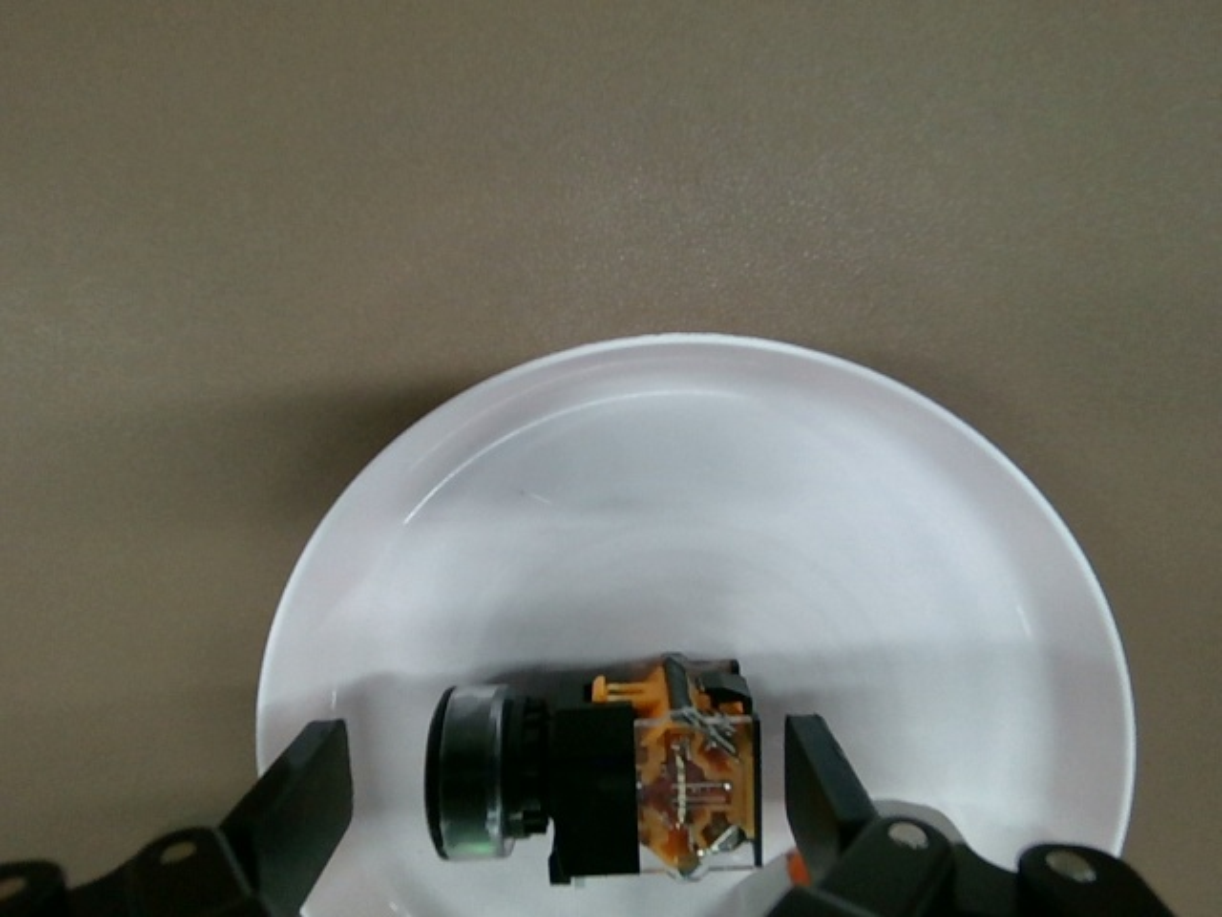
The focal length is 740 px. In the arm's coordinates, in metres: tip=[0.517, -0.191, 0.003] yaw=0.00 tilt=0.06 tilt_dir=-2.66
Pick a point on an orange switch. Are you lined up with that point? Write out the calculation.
Orange switch: at (596, 780)
Going straight down, the gripper lands at: (566, 730)
Offset right in the picture ≈ 0.008 m
Offset up in the picture ≈ -0.003 m
Picture right, in the arm's axes = (cos(yaw), sin(yaw)) = (cos(0.00), sin(0.00)) = (1.000, 0.000)
Picture up, in the arm's axes = (-sin(yaw), cos(yaw)) = (0.000, 1.000)
Move = offset right × picture right + offset up × picture up = 0.008 × (1.000, 0.000) + (-0.003) × (0.000, 1.000) = (0.008, -0.003) m
Target = tip + move = (0.517, -0.191) + (0.008, -0.003) = (0.525, -0.194) m
Distance to move = √(0.008² + (-0.003)²) = 0.009 m
Lined up (within 0.02 m)? 0.009 < 0.02, so yes
